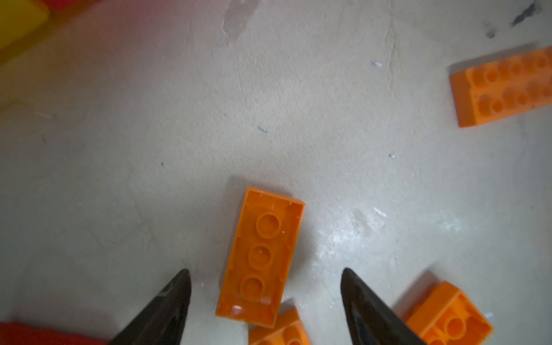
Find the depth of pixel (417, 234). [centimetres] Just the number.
12.1
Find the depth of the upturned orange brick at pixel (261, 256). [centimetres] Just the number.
10.3
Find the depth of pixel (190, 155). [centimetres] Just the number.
11.0
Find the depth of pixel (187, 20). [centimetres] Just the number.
10.8
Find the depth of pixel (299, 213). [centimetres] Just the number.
10.2
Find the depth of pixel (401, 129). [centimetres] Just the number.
11.8
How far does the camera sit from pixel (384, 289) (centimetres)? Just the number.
12.0
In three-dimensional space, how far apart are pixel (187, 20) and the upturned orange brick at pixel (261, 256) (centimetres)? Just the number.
12.8
